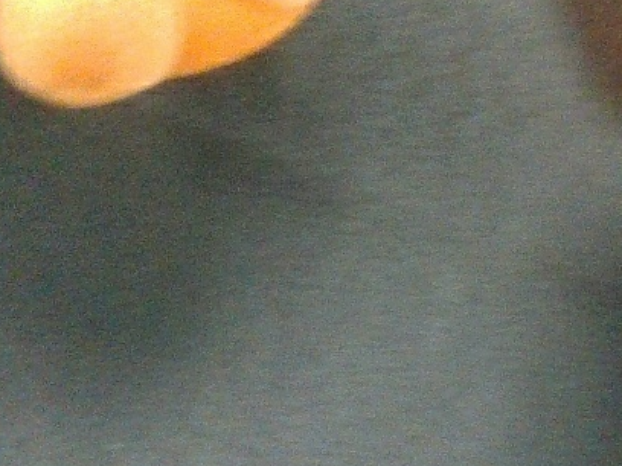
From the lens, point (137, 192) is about 24.4 centimeters away.
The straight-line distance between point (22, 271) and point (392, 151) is 10.1 centimeters.
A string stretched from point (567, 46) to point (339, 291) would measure 8.6 centimeters.
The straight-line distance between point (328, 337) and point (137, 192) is 6.2 centimeters.
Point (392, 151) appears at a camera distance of 23.9 centimeters.
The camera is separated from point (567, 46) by 23.5 centimeters.
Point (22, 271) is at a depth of 24.6 centimeters.
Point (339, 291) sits 24.0 centimeters from the camera.
